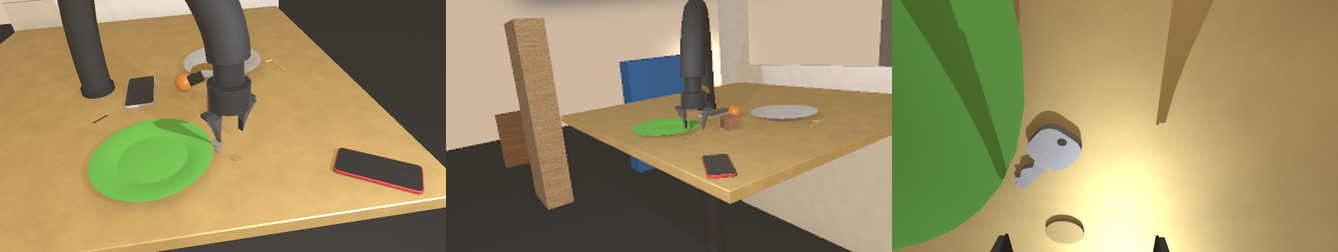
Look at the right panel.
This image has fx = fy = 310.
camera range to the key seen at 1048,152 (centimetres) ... 13
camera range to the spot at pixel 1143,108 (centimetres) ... 12
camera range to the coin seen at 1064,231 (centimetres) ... 16
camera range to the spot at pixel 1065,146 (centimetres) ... 13
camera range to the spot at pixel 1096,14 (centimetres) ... 10
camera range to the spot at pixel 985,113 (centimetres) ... 11
